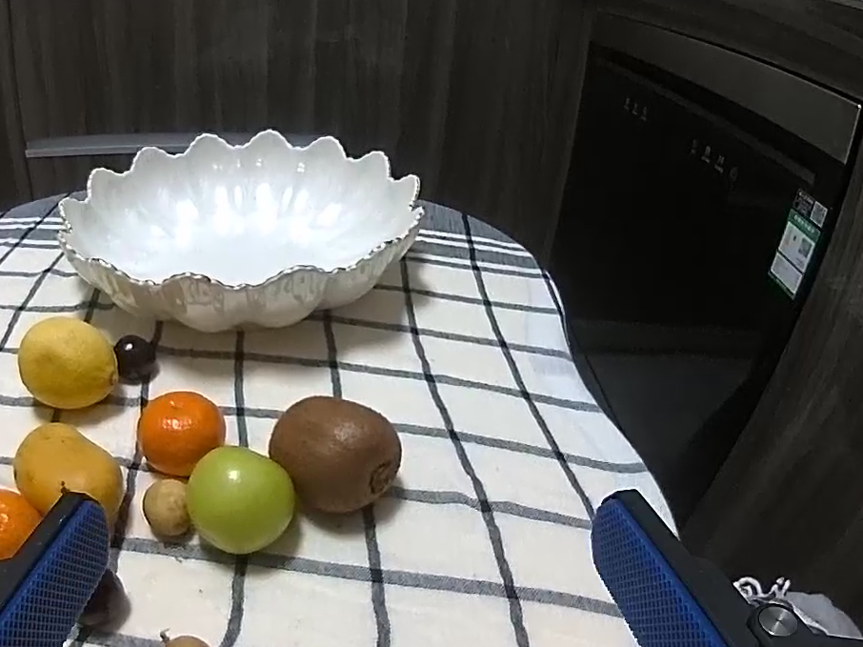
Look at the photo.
[request] Quick check: how far is the white scalloped bowl at (242, 232) from the yellow mango at (68, 472)? (in m) No need to be exact. Answer in a sentence.
[reply] The yellow mango lies at a distance from the white scalloped bowl of about 0.32 m.
[request] Quick check: how far is the checked cloth at (342, 622) from the green apple at (239, 498)? (in m) No need to be exact. Answer in a sentence.
[reply] The green apple lies at a distance from the checked cloth of about 0.07 m.
[request] Quick check: how far is the small dark round fruit at (137, 357) from the small tan fruit at (168, 508)? (in m) No need to be exact. Answer in a sentence.
[reply] The small tan fruit at (168, 508) lies at a distance from the small dark round fruit at (137, 357) of about 0.13 m.
[request] Quick check: how far is the kiwi at (337, 453) from the lemon at (68, 362)? (in m) No need to be exact. Answer in a sentence.
[reply] The lemon lies at a distance from the kiwi of about 0.16 m.
[request] How far is the yellow mango from me, looking through this camera? (in m) No need to be exact. Tell me briefly.
[reply] The yellow mango is at a depth of 0.24 m.
